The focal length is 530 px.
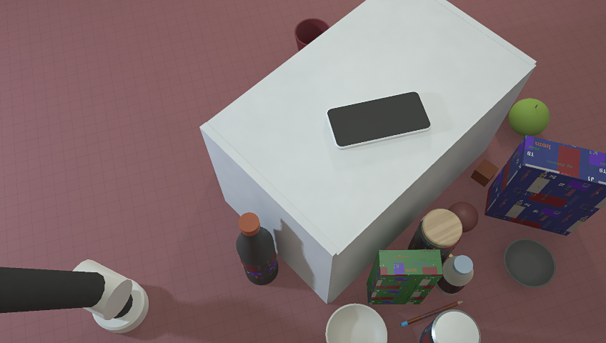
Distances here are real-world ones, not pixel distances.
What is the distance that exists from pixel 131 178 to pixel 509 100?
71.4 centimetres

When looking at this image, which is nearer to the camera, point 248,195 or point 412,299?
point 248,195

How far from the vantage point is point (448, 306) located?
0.925 metres

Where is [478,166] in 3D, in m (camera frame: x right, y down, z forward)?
(0.336, -0.009, 1.019)

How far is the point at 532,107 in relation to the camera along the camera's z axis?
1035mm

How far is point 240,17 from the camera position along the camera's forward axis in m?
1.241

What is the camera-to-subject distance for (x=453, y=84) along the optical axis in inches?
32.24

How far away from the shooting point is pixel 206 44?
3.954 ft

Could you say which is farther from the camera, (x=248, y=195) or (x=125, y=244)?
(x=125, y=244)

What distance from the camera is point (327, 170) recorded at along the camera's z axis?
75.4cm

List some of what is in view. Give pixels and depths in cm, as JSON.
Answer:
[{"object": "bottle", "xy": [455, 275], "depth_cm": 86.7}, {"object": "cube", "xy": [484, 172], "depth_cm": 101.4}, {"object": "bowl", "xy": [529, 263], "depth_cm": 96.1}, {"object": "phone", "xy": [377, 120], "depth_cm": 78.2}]

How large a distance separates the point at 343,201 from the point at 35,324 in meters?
0.600

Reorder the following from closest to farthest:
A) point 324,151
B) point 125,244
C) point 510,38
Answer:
point 324,151 < point 125,244 < point 510,38

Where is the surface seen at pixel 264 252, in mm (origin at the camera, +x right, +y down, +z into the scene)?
(-60, 125, 823)

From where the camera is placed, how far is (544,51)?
1.185 metres

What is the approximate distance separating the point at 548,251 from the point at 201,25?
873mm

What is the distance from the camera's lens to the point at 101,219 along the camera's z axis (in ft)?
3.328

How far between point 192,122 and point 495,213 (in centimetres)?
62.7
